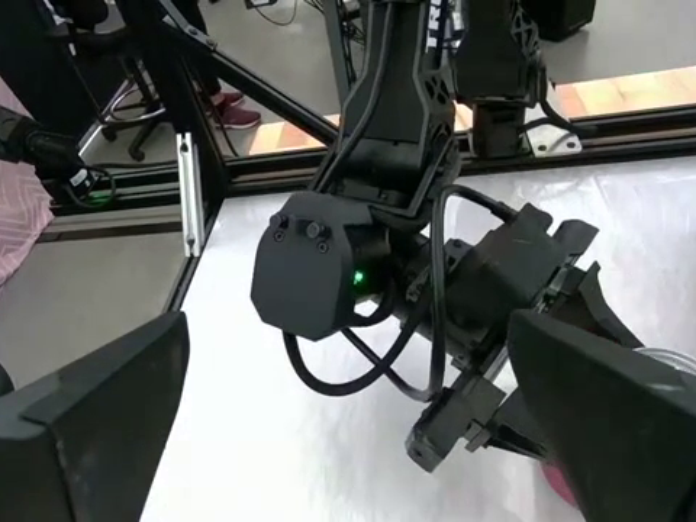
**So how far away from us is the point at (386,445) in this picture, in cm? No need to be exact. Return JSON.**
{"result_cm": 37}

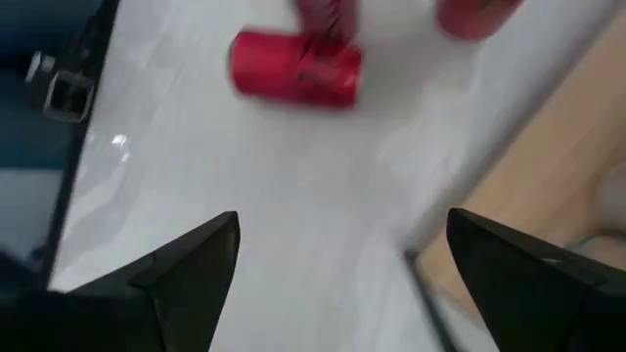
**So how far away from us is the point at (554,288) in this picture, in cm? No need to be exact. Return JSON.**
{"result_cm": 6}

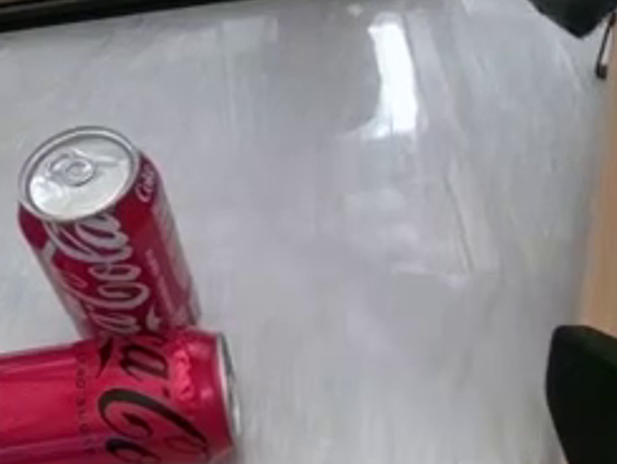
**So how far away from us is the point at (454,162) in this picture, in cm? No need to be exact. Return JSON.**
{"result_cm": 49}

